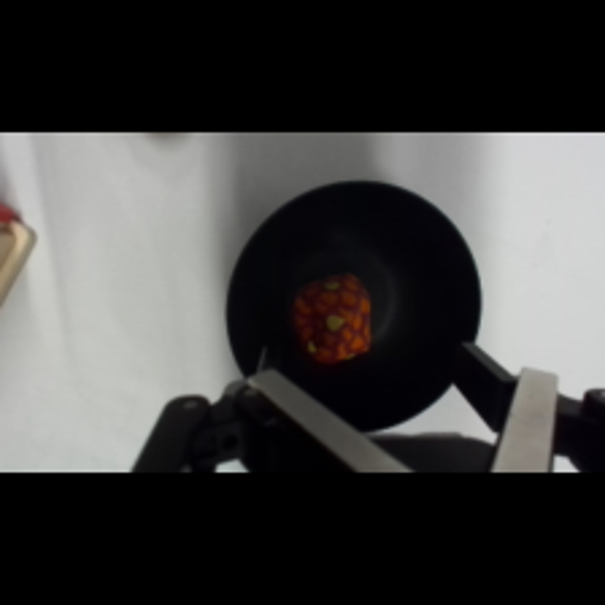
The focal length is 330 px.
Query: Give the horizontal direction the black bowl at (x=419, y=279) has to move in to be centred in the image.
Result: left
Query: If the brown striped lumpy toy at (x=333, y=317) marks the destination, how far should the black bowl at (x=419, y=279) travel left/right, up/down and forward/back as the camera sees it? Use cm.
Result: left: 7, down: 3, back: 2
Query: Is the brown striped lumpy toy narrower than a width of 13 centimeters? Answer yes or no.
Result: Yes.
